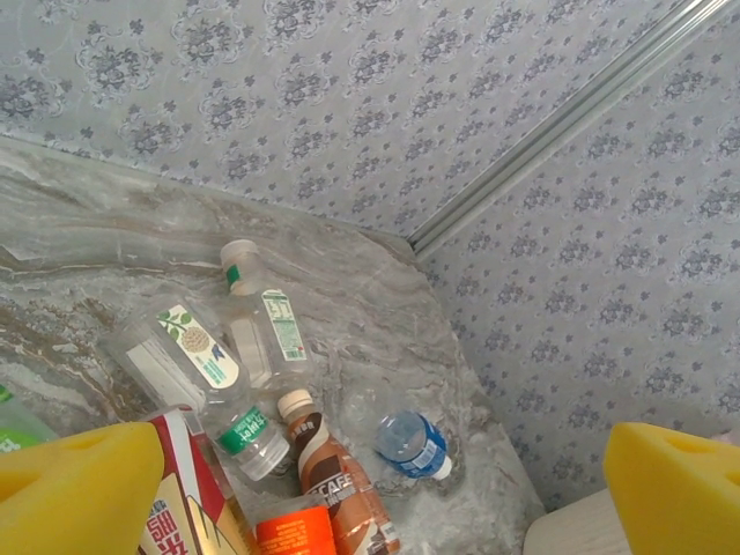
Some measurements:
1. If I draw an arrow from the gripper to the brown coffee bottle located at x=330, y=487, does it point right or left?
left
2. If you push the brown coffee bottle located at x=330, y=487 sideways from its right side, as seen from the camera, does it move away from the gripper or toward the gripper?
away from the gripper
